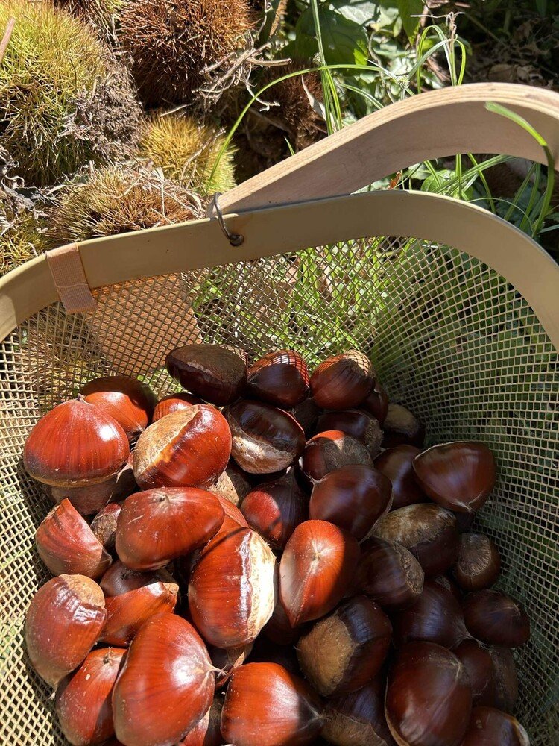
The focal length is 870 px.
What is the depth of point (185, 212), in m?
0.370
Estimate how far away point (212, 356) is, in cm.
31.1
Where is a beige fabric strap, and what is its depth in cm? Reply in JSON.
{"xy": [70, 279], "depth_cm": 28.6}
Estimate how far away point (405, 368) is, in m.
0.340
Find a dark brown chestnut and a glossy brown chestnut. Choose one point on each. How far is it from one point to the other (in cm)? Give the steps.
Dark brown chestnut: pixel (75, 446), depth ≈ 27.1 cm
Glossy brown chestnut: pixel (232, 588), depth ≈ 25.4 cm
Offset in the image plane ≈ 6.4 cm
Depth offset = 27.1 − 25.4 = 1.7 cm
Straight-line distance = √(offset in the image plane² + depth offset²) = √(6.4² + 1.7²) = 6.6 cm
